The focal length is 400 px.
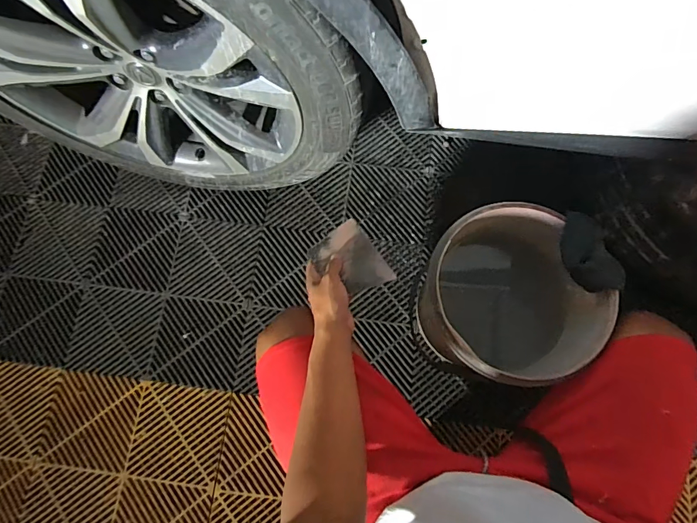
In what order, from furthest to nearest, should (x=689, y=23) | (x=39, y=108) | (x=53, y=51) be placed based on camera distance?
(x=39, y=108), (x=53, y=51), (x=689, y=23)

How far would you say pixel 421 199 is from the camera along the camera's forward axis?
1034 mm

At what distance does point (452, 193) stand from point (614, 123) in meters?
0.466

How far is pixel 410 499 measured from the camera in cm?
49.3

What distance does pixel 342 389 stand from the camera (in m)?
0.520

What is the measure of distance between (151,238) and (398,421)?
76.4cm

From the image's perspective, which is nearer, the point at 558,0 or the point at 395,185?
the point at 558,0

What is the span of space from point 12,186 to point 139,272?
1.445 feet

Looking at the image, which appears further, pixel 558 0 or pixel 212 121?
pixel 212 121

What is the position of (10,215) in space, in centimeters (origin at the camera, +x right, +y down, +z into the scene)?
(-88.3, -12.0, 105.2)

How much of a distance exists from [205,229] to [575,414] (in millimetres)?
863

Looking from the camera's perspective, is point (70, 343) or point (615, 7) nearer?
point (615, 7)

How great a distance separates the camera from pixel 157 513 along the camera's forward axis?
0.848 meters

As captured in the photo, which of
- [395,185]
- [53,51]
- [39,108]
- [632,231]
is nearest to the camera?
[53,51]

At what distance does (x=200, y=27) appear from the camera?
1.704 feet

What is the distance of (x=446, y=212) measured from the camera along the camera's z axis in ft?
3.345

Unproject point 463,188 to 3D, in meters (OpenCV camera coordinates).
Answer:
(0.292, -0.185, 1.018)

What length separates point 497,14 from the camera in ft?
1.835

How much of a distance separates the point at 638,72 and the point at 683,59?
0.154ft

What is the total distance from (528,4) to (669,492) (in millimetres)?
677

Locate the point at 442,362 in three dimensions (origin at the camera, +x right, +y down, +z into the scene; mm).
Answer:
(217, 233, 925)

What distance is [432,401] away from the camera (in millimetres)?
905

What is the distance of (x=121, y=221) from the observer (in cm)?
102.6
